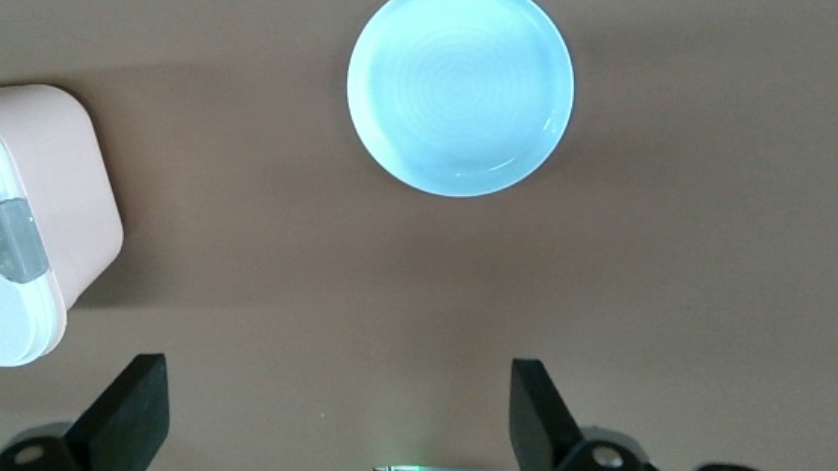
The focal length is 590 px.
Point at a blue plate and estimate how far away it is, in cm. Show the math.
Position in the image: (459, 74)
Endpoints: (348, 86), (573, 86)
Span in the image = 573 - 348 = 225 px
Real span ~ 18.3 cm
Depth = focal length * real span / span in the image = 590 * 18.3 / 225 = 48.0 cm
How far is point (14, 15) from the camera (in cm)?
54.3
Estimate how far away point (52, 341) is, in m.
0.475
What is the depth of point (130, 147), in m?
0.570
